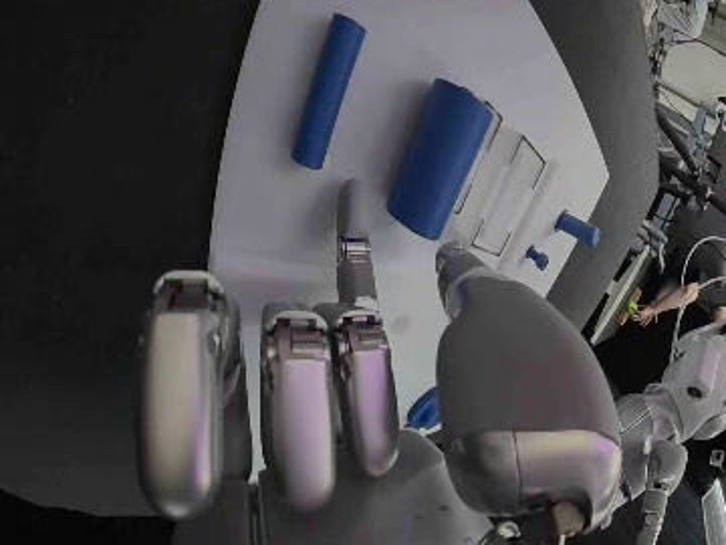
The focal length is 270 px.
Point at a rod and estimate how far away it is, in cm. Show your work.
Location: (327, 89)
Opposite edges: (303, 167), (350, 19)
Apparent size = √((350 - 303)² + (167 - 19)²) = 155 px
True size ≈ 5.0 cm
Distance from the camera = focal length × true size / apparent size = 270 × 5.0 / 155 = 8.7 cm
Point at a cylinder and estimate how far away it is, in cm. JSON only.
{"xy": [440, 156], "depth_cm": 11.9}
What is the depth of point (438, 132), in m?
0.116
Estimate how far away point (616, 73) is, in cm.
20.5
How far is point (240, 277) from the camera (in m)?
0.124
